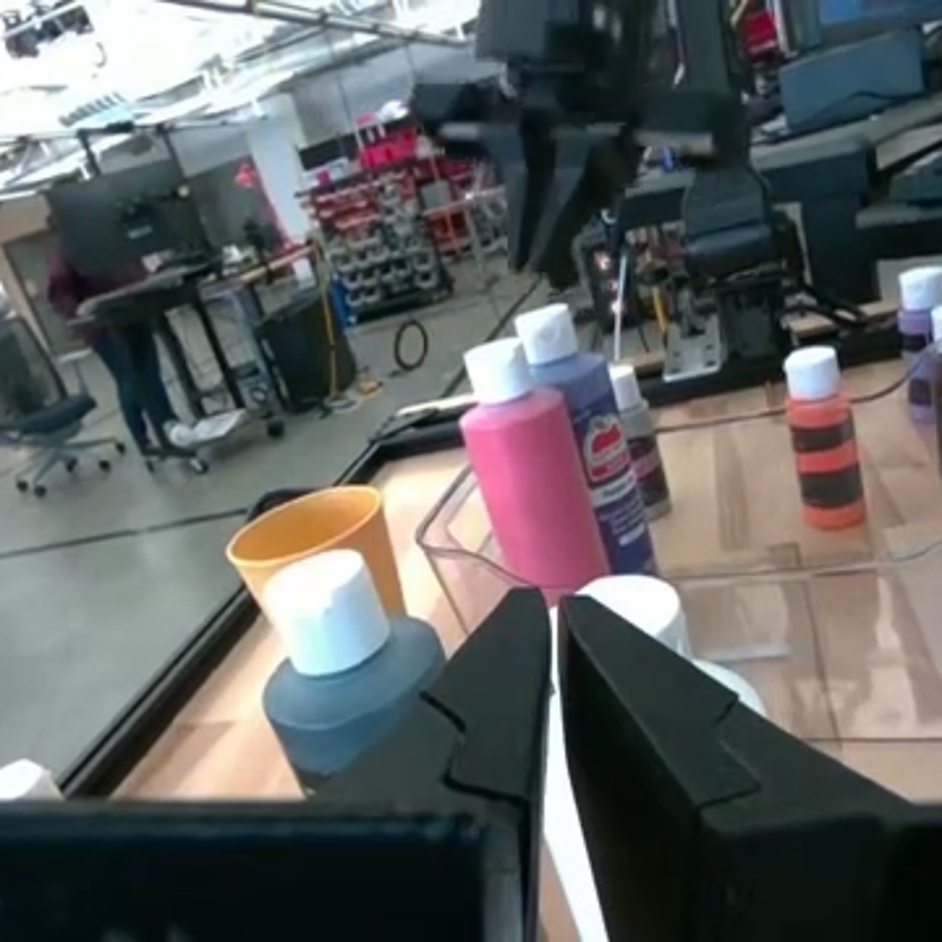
> Is the separation between the pink bottle at [514, 430] and the tool tip below 50 cm? Reply YES or NO.
YES
> The gripper tips — how far from the blue bottle at [574, 370]?
That's about 29.5 cm.
